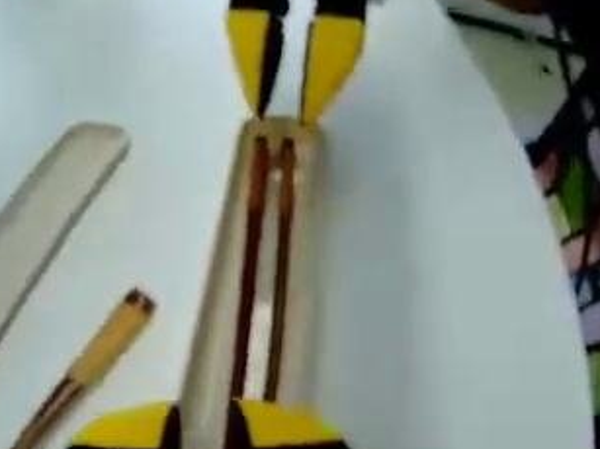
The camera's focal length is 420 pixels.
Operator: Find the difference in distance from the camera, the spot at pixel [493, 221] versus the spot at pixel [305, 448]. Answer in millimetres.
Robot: 150 millimetres
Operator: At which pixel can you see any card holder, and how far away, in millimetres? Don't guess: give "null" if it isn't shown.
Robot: null
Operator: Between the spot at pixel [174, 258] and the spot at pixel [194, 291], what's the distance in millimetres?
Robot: 23 millimetres
